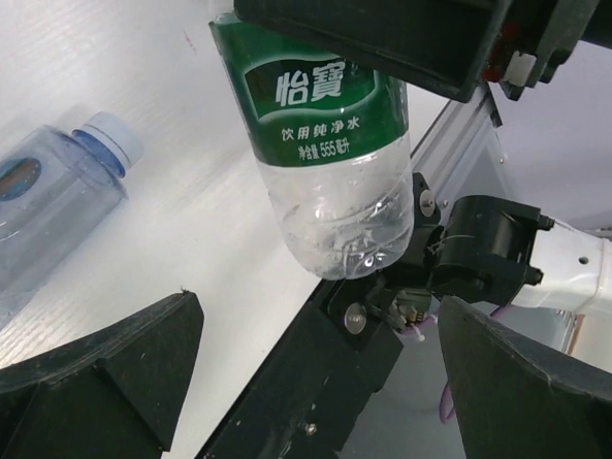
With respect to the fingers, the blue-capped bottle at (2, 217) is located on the left.
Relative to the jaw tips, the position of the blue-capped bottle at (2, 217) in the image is higher.
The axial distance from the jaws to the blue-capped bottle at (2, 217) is 80mm.
